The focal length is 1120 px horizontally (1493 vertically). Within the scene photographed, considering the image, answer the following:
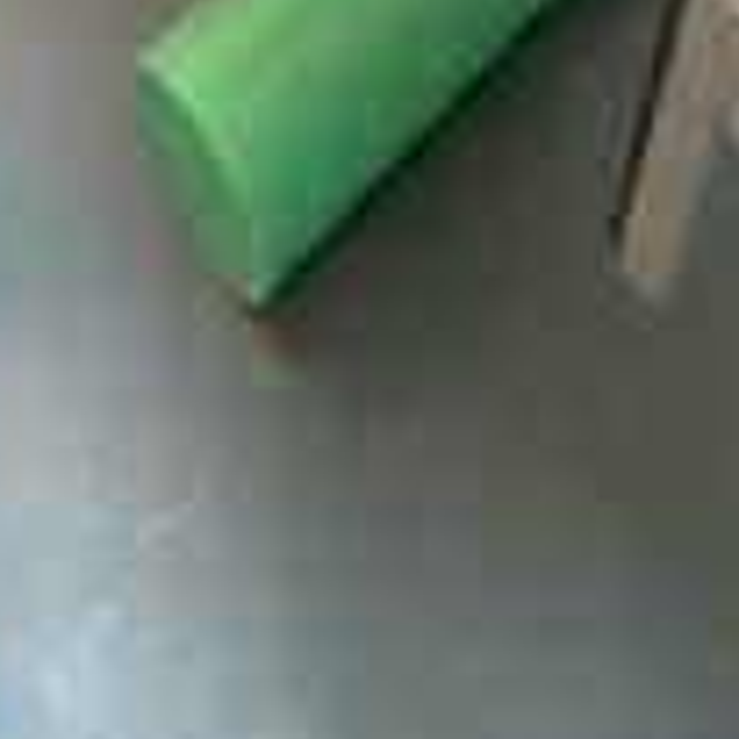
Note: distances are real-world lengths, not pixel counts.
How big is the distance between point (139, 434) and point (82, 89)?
48 millimetres

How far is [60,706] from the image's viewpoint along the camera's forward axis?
0.155 m

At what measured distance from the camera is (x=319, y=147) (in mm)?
154

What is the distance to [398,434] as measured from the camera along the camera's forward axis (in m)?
0.169

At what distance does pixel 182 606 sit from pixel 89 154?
59 mm

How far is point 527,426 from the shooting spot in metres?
0.170

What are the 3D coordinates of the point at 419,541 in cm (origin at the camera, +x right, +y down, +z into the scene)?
(0.7, 1.8, 16.4)

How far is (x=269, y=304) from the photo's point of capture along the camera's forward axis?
17.5 cm

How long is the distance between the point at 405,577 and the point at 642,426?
0.040 metres

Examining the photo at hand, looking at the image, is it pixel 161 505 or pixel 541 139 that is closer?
pixel 161 505

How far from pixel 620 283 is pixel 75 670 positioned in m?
0.092

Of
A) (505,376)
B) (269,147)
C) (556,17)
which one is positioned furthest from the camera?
(556,17)

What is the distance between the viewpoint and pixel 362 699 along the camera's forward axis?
0.157 m

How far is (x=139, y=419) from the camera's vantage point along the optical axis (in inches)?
6.61

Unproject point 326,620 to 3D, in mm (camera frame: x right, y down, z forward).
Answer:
(-6, 26, 160)

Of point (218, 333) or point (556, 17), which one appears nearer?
point (218, 333)

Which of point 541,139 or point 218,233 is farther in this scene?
point 541,139

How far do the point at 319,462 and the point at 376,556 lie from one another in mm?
13

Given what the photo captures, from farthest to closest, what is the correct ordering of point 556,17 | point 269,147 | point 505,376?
point 556,17 → point 505,376 → point 269,147

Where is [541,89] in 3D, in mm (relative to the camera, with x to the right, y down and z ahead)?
(29, -36, 189)

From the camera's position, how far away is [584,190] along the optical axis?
183 mm

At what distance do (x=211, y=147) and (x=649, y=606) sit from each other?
3.05 inches

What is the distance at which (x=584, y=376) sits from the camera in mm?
173
